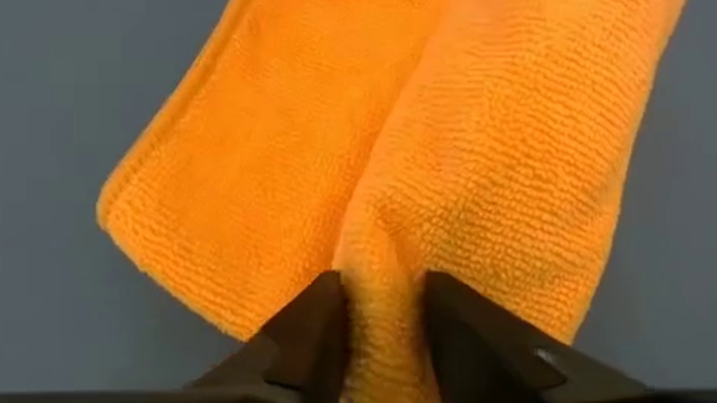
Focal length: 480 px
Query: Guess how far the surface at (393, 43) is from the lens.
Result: 14.0 cm
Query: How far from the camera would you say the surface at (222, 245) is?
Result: 11.9 cm
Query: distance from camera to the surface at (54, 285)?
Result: 14.8 cm
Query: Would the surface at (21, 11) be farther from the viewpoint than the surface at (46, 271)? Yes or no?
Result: yes
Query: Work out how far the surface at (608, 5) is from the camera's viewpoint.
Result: 11.4 cm
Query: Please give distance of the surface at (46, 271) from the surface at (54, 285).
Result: 0.5 cm
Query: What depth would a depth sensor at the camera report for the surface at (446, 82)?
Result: 11.5 cm
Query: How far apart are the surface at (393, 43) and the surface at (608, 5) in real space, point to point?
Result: 5.5 cm
